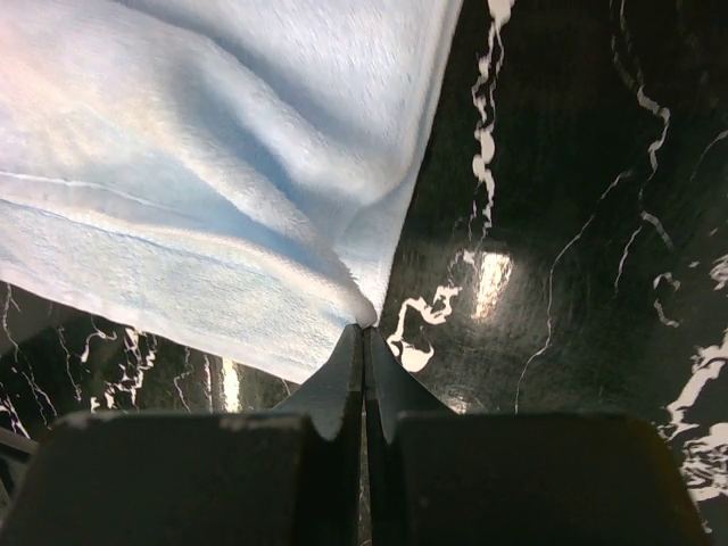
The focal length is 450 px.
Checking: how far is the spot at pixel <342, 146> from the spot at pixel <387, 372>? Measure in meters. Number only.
0.106

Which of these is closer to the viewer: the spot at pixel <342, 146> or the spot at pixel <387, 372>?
spot at pixel <387, 372>

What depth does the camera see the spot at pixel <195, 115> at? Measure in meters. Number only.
0.187

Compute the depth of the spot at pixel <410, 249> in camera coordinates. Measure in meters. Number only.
0.191

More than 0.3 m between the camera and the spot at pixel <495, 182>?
No.

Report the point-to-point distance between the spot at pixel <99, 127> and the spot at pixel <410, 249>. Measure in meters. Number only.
0.156

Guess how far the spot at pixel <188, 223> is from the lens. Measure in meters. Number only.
0.216

